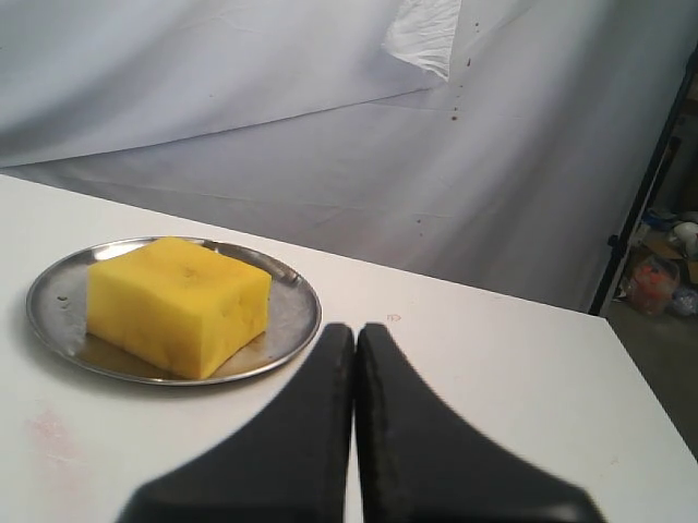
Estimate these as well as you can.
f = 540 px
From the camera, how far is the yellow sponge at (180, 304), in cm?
I'd estimate 41.1 cm.
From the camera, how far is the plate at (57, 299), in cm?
I'd estimate 49.0 cm.
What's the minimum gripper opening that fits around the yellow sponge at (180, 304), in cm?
15.0 cm
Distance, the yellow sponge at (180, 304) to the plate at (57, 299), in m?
About 0.156 m, straight-line.
